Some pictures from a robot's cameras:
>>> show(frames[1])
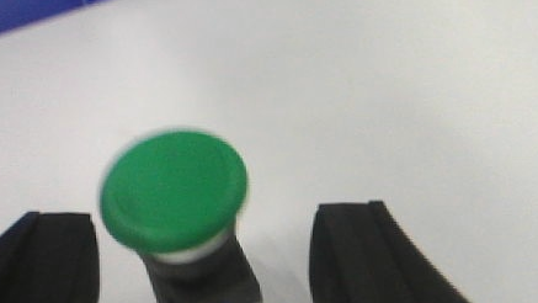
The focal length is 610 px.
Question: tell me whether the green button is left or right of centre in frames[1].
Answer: Left.

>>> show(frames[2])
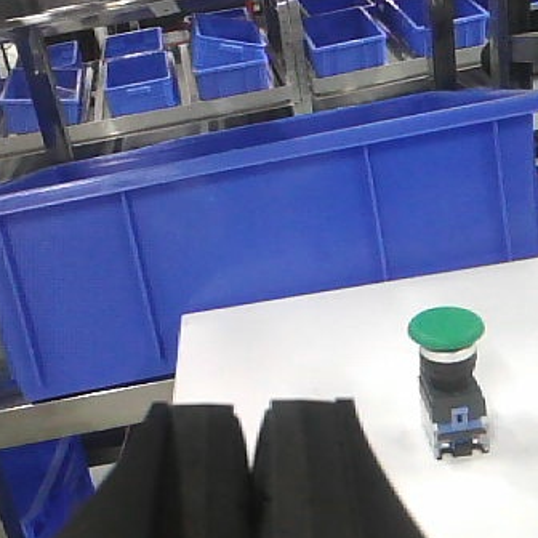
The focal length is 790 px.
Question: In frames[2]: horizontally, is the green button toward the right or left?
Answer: Right.

